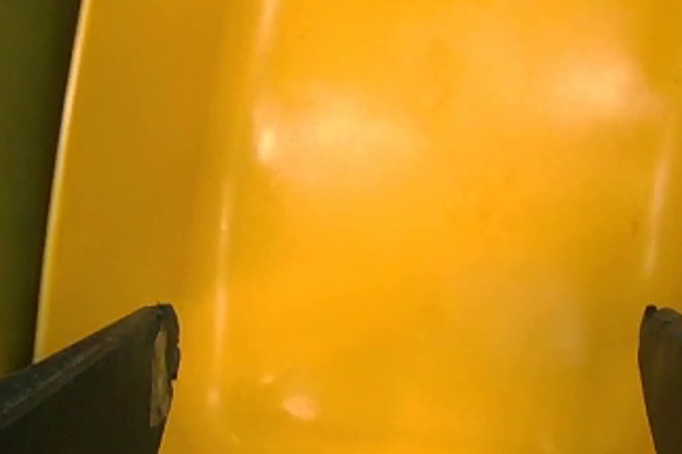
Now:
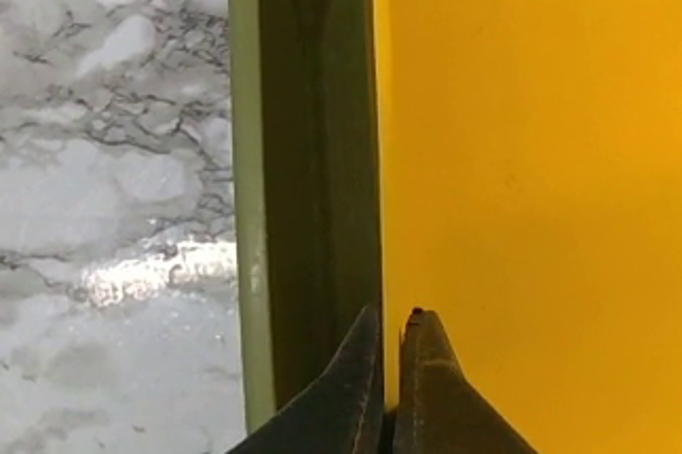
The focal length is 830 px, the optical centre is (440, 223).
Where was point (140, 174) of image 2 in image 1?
out of view
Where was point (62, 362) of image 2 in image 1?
out of view
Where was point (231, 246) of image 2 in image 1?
hidden
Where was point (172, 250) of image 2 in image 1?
hidden
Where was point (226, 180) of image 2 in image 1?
hidden
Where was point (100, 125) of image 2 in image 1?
out of view
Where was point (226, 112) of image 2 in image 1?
out of view
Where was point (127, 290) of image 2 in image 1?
out of view
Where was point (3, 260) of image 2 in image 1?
out of view
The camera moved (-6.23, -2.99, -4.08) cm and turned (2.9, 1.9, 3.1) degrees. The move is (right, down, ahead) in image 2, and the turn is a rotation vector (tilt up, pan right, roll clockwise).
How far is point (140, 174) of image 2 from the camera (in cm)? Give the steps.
In image 1: out of view, so can't triangulate
Depth ≈ 38.3 cm
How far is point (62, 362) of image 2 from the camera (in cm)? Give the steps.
In image 1: out of view, so can't triangulate
Depth ≈ 37.4 cm
